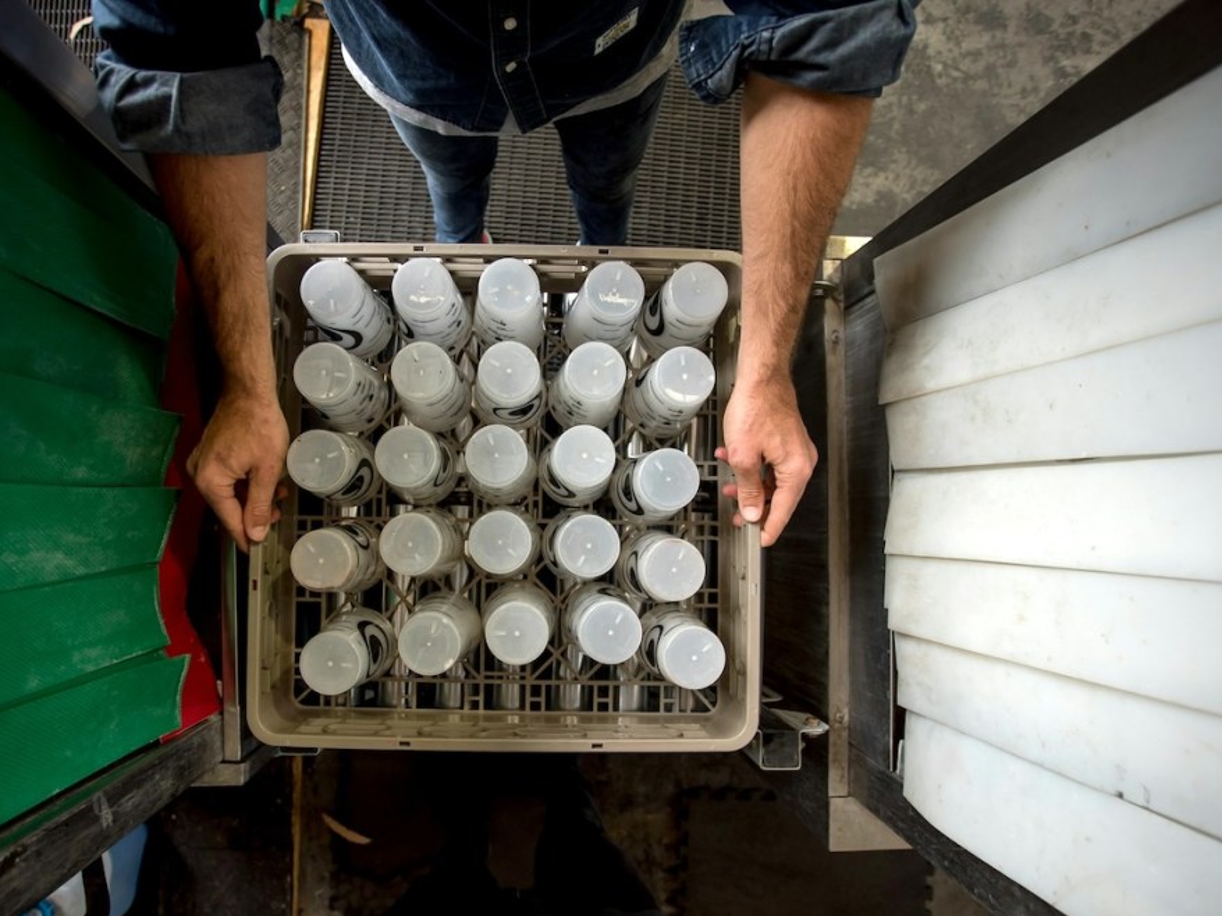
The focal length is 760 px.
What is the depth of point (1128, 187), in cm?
52.4
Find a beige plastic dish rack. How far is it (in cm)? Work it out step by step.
Position in the image: (483, 680)
Edge pixels: (409, 244), (556, 749)
Apparent size = √((556 − 409)² + (749 − 244)²) = 526 px
Actual size ≈ 53.2 cm
Distance = focal length × actual size / apparent size = 760 × 53.2 / 526 = 76.9 cm
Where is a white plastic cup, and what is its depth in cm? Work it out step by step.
Position in the image: (345, 308)
Edge pixels: (311, 267), (383, 351)
Apparent size = √((383 − 311)² + (351 − 267)²) = 111 px
Actual size ≈ 10.5 cm
Distance = focal length × actual size / apparent size = 760 × 10.5 / 111 = 71.9 cm
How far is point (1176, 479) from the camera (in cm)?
49.4
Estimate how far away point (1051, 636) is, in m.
0.565
